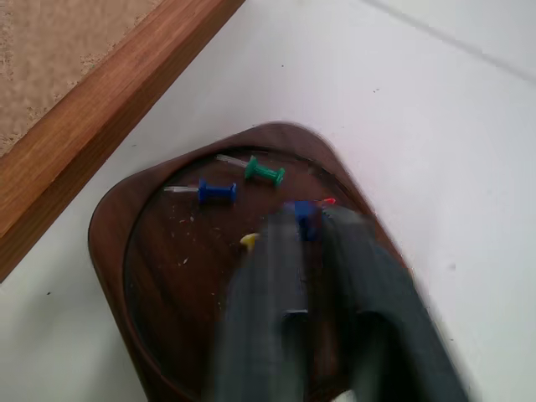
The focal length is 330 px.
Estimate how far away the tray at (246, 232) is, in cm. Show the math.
Real span ≈ 9.8 cm
Edges: (116, 320), (344, 168)
Span in pixels = √((344 − 116)² + (320 − 168)²) = 274 px
Depth = focal length × real span / span in pixels = 330 × 9.8 / 274 = 11.8 cm
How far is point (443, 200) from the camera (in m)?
0.142
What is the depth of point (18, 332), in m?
0.096
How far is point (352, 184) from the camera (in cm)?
13.2
